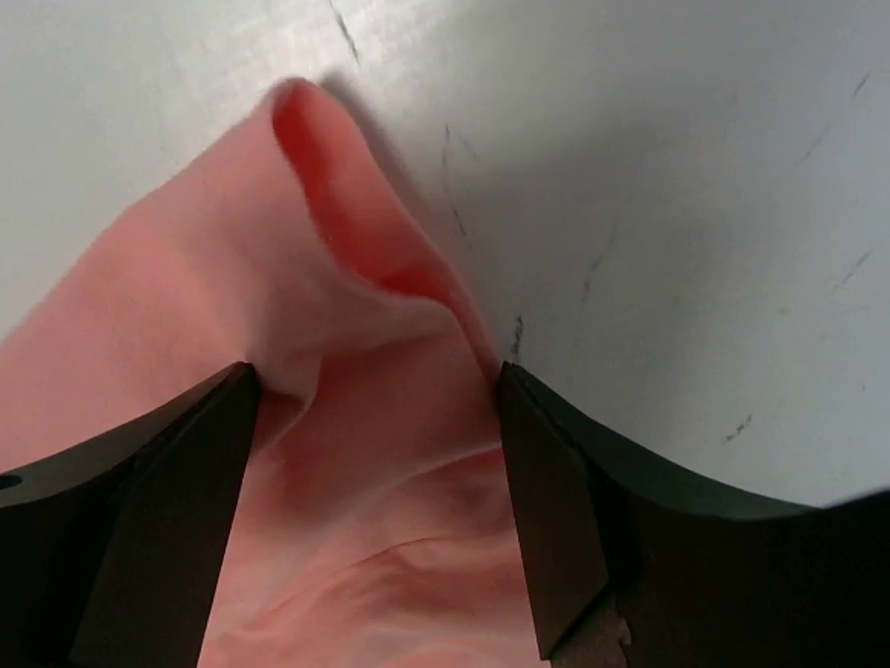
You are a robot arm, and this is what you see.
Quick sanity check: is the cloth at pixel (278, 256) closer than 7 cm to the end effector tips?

Yep

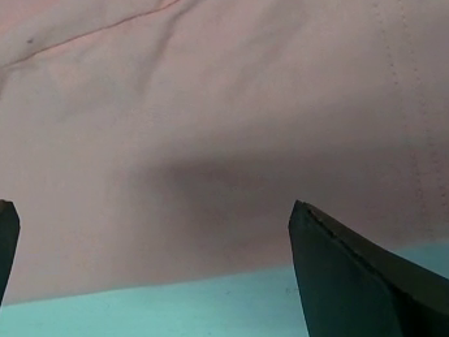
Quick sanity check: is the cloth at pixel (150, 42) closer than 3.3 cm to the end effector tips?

Nope

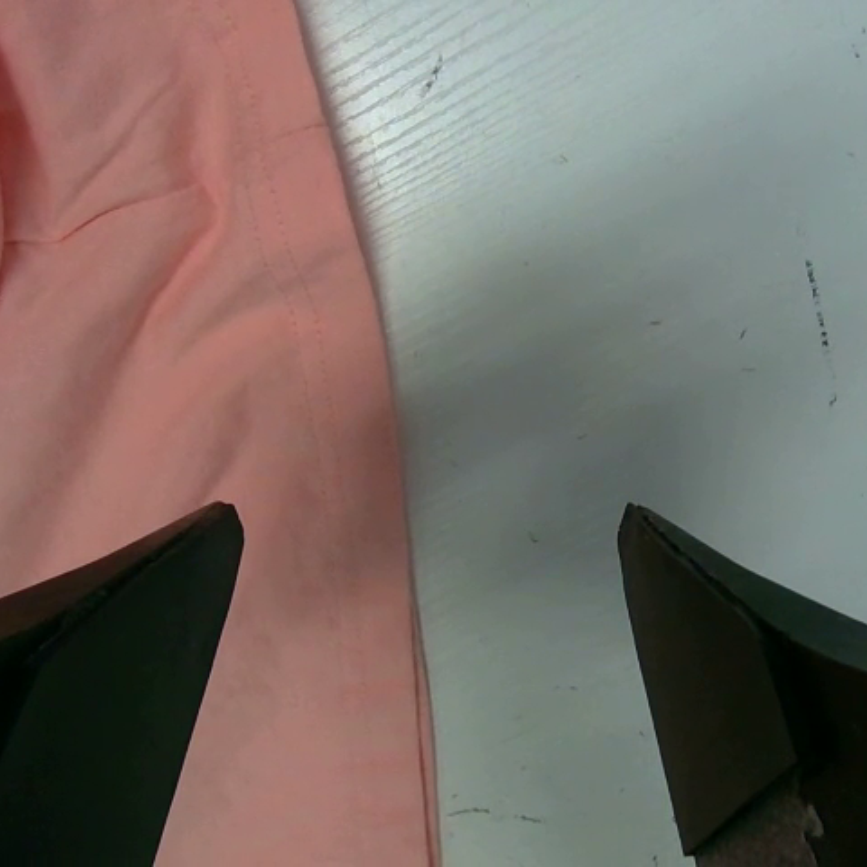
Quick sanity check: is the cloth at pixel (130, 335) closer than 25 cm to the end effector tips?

Yep

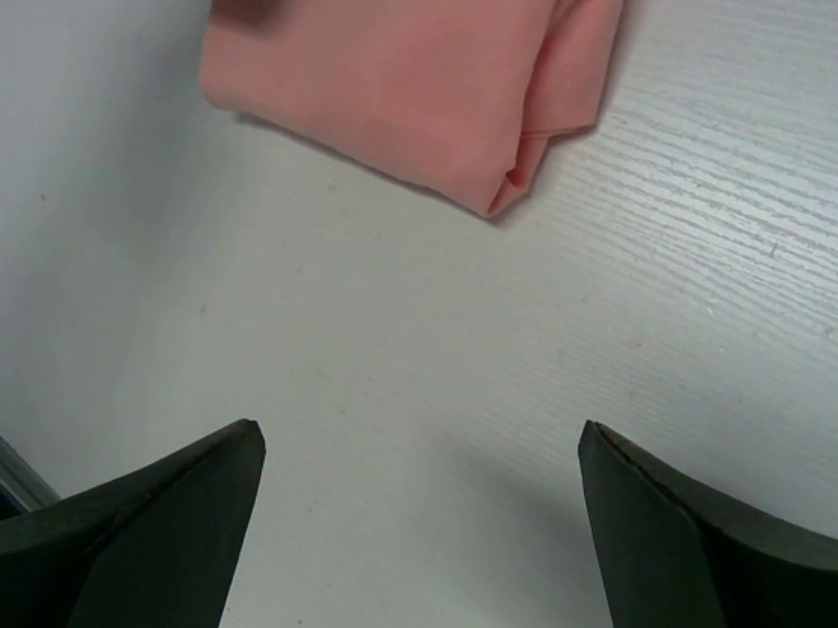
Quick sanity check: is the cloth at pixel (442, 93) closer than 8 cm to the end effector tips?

Nope

